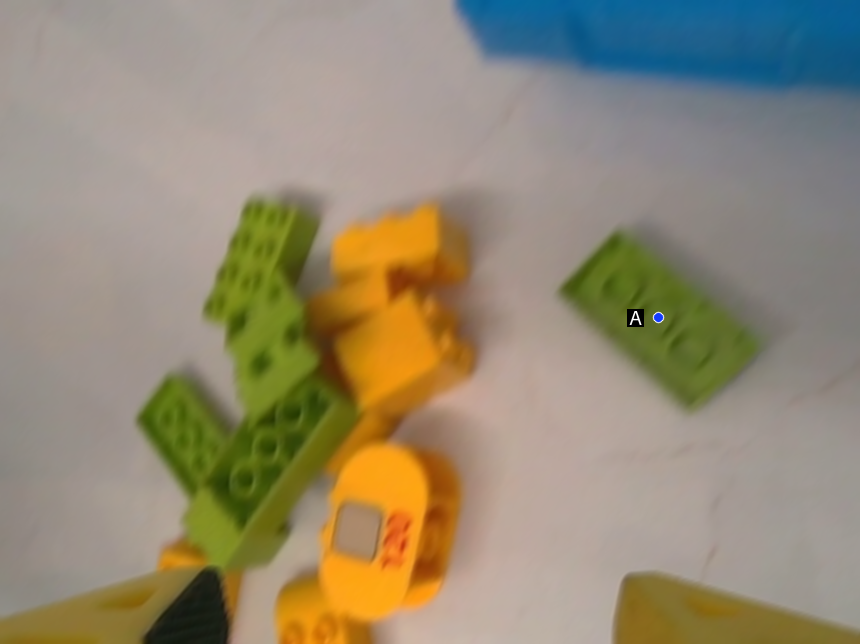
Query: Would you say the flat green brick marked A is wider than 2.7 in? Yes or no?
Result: No
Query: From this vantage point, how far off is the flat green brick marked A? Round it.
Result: 9 in
